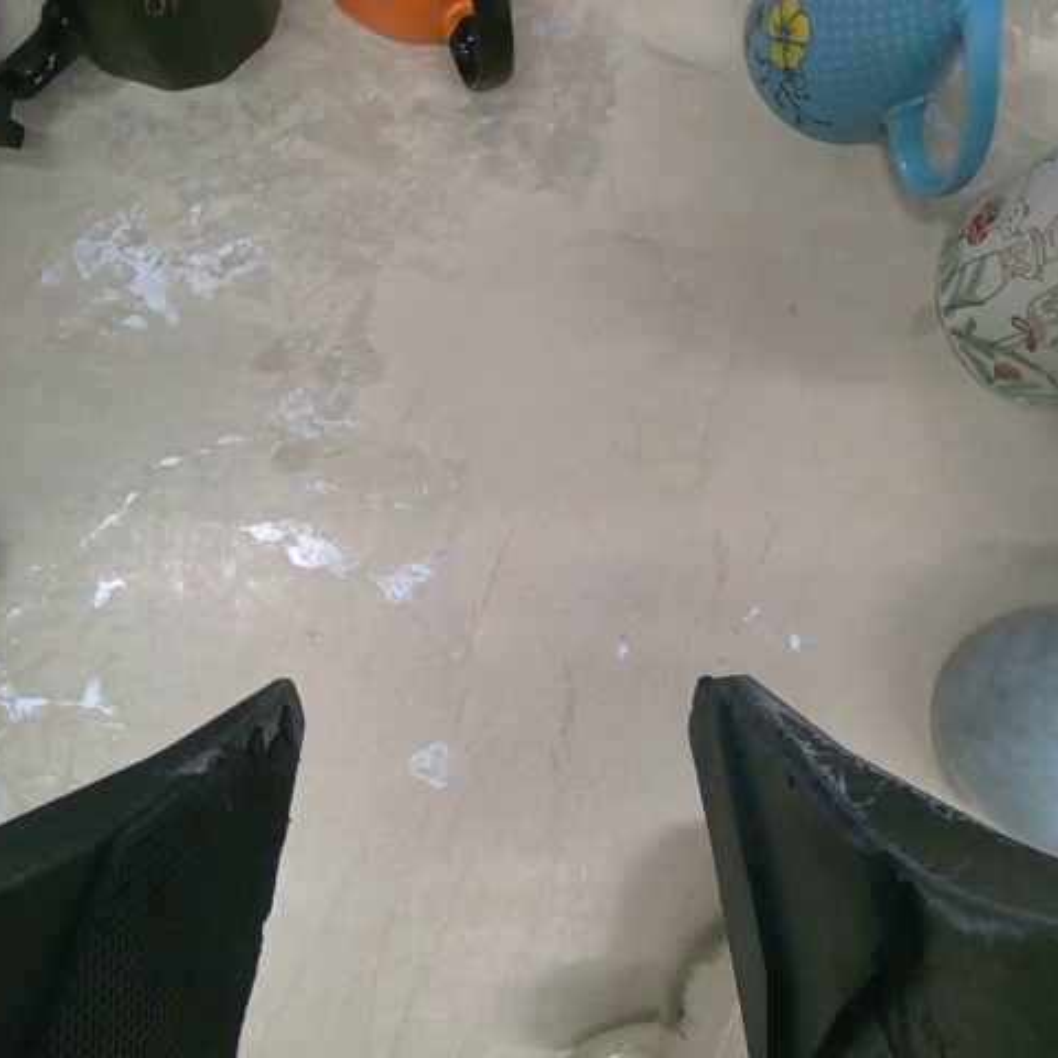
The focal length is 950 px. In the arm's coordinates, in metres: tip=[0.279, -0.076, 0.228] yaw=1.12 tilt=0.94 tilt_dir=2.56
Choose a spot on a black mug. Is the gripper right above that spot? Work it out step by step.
Black mug: pixel (173, 45)
Spot straight below the gripper: (448, 659)
Error right in the picture ≈ -0.102 m
Error up in the picture ≈ 0.215 m
Picture right, in the arm's axes = (cos(yaw), sin(yaw)) = (cos(1.12), sin(1.12)) = (0.436, 0.900)
Picture up, in the arm's axes = (-sin(yaw), cos(yaw)) = (-0.900, 0.436)
Move = error right × picture right + error up × picture up = -0.102 × (0.436, 0.900) + 0.215 × (-0.900, 0.436) = (-0.238, 0.002) m
Target = tip + move = (0.279, -0.076) + (-0.238, 0.002) = (0.041, -0.074) m
Distance to move = √((-0.238)² + 0.002²) = 0.238 m
Lined up (within 0.02 m)? 0.238 ≥ 0.02, so no
